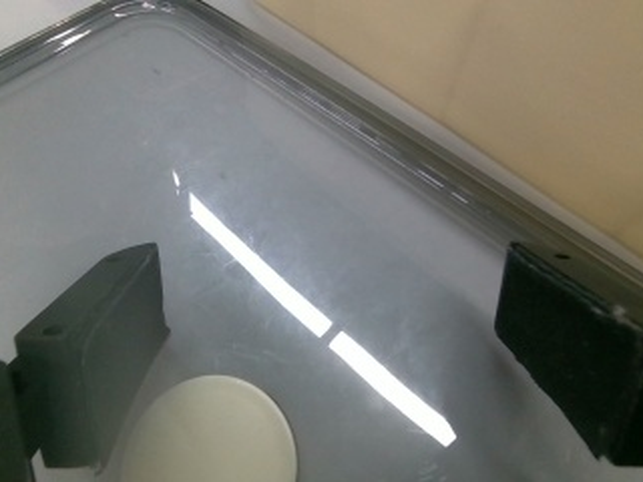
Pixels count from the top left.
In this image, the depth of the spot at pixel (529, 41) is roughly 10.3 cm.
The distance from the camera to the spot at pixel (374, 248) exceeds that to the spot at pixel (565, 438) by 2.1 cm.
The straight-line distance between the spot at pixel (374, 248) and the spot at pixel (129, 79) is 10.3 cm.
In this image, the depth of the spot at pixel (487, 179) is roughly 13.0 cm.
